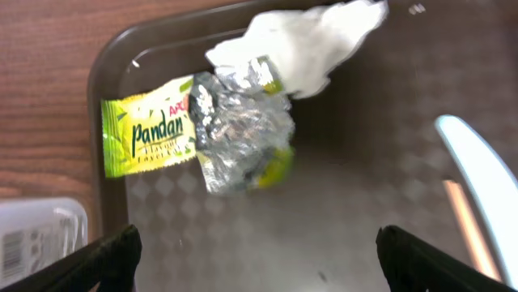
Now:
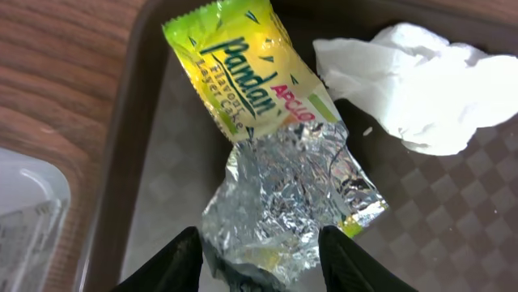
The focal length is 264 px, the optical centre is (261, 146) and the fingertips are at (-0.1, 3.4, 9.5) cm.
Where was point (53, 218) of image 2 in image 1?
[75, 229]
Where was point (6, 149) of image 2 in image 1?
[43, 198]
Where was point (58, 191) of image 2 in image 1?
[75, 212]
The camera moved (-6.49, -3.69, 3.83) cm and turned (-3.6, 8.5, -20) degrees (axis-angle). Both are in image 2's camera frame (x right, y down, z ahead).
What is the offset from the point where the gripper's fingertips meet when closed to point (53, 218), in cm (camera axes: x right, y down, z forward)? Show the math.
Same point in image 1: (75, 229)
Lens distortion: small
Without the rotation = (75, 229) rotated by (3.6, -8.5, 20) degrees = (-5, 137)
Parallax in y = 137 − 218 = -81 px
Pixels from centre = 137 − 146 = -9 px
Depth = (focal length × move down − pixels from centre × move ahead) ÷ parallax = (264 × (-3.69) − (-9) × 3.83) ÷ (-81) = (-974.16 − (-34.47)) ÷ (-81) = -939.69 ÷ (-81) = 11.6 cm
Right of the camera ≈ -9.3 cm
Down from the camera ≈ 3.2 cm
From the fingertips = (right, down, depth) − fingertips = (-9.3, 3.2, 11.6) − (-0.1, 3.4, 9.5) = (-9.2, -0.2, 2.1) cm
Between the fingers? no
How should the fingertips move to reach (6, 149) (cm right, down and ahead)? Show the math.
Same point in image 1: (43, 198)
Lens distortion: small
Without the rotation = (43, 198) rotated by (3.6, -8.5, 20) degrees = (-34, 91)
Parallax in y = 91 − 149 = -58 px
Pixels from centre = 91 − 146 = -55 px
Depth = (focal length × move down − pixels from centre × move ahead) ÷ parallax = (264 × (-3.69) − (-55) × 3.83) ÷ (-58) = (-974.16 − (-210.65)) ÷ (-58) = -763.51 ÷ (-58) = 13.2 cm
Right of the camera ≈ -12.9 cm
Down from the camera ≈ 0.2 cm
From the fingertips = (right, down, depth) − fingertips = (-12.9, 0.2, 13.2) − (-0.1, 3.4, 9.5) = (-12.8, -3.2, 3.7) cm
Between the fingers? no
